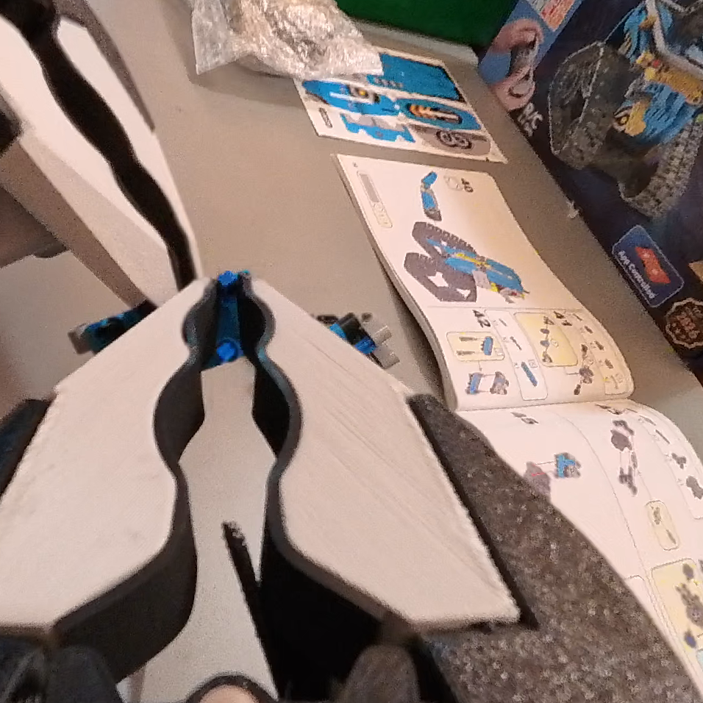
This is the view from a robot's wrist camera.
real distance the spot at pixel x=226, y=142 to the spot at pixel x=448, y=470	0.305 meters
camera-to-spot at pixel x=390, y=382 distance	0.101 meters
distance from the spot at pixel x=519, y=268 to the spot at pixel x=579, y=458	0.137 meters
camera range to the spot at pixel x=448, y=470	0.086 meters
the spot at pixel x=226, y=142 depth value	0.341 meters
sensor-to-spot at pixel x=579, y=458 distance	0.305 meters
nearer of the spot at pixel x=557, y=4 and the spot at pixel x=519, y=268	The spot at pixel x=519, y=268
